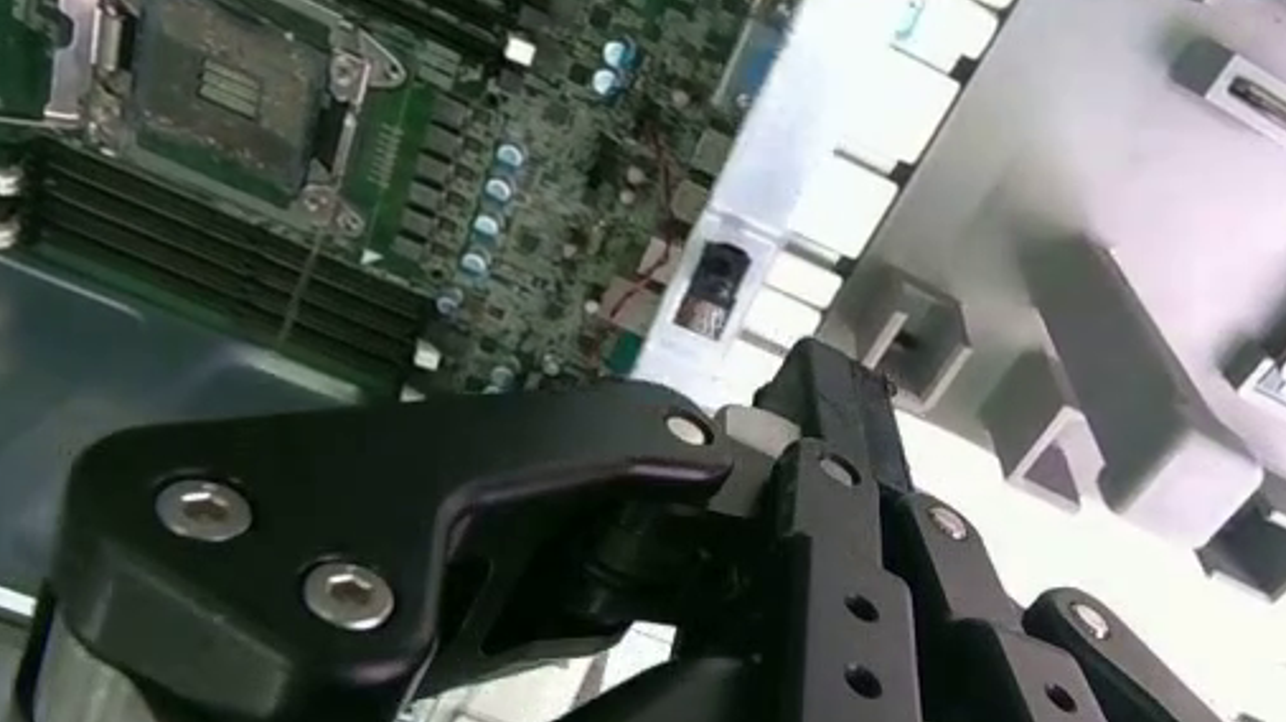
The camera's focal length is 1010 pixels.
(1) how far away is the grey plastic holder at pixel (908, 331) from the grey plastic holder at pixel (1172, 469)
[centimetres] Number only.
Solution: 14
